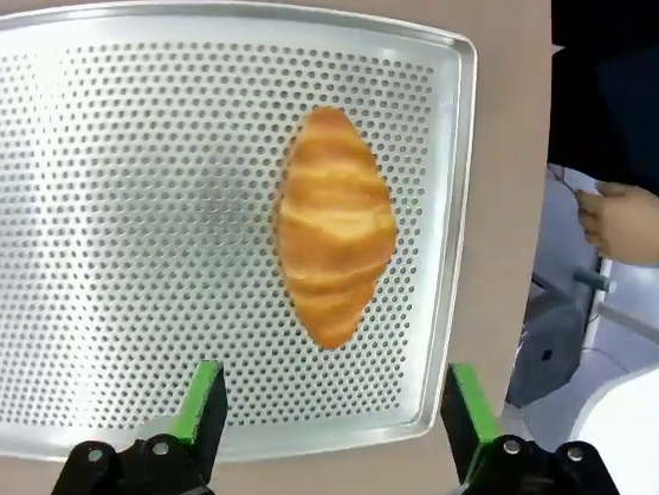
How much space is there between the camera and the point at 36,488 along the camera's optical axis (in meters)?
0.259

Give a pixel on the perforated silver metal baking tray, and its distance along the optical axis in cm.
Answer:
(97, 198), 23.3 cm

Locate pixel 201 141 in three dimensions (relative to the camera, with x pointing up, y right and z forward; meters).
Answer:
(0.063, -0.076, 0.243)

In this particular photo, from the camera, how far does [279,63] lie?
0.810ft

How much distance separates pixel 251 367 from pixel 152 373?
0.069m

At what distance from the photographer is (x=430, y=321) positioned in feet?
1.022

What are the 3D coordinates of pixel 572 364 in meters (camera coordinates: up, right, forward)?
(-0.323, 0.676, 1.034)

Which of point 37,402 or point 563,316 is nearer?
point 37,402

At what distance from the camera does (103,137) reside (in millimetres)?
226

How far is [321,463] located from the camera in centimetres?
31.7

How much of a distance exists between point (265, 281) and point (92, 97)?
159mm

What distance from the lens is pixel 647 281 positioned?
1.676 m

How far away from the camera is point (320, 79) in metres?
0.253

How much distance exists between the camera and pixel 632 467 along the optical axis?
0.486m

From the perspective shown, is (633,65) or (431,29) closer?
(431,29)

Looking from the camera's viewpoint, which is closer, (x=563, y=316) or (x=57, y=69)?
(x=57, y=69)

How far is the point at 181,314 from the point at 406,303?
156 millimetres

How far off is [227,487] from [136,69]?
31.1 centimetres
